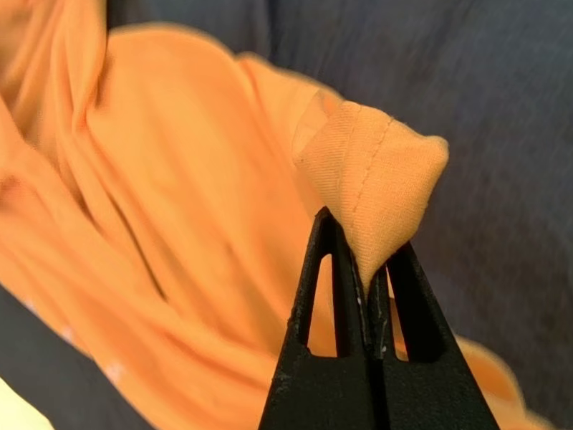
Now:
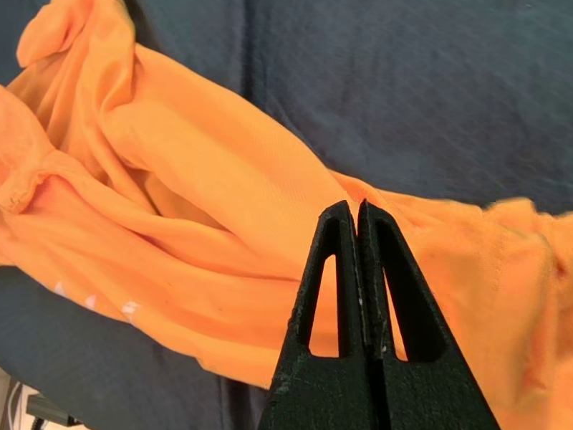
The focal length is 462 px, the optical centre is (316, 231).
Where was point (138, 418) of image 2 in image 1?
out of view
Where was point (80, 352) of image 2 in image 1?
[52, 372]
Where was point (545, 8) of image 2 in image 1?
out of view
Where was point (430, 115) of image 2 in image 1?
[468, 243]
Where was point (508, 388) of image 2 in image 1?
out of view
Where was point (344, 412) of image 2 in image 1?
on the gripper
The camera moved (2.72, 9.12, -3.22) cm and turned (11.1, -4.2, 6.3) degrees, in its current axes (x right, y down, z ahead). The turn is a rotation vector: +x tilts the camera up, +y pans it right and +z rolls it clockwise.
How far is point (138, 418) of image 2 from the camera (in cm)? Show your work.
Match in image 1: out of view, so can't triangulate
Depth by eye ≈ 31.2 cm
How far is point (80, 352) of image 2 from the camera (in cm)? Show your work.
Match in image 1: (52, 372)
Lens distortion: small
Without the rotation = (52, 372) rotated by (-11.1, 4.2, -6.3) degrees = (97, 498)
Shift in y = 498 − 352 = 146 px
Pixels from centre = 498 − 231 = 267 px
Depth = (focal length × move down − pixels from centre × move ahead) / shift = (462 × 9.12 − 267 × (-3.22)) / 146 = (4213.44 − (-859.74)) / 146 = 5073.18 / 146 = 34.7 cm
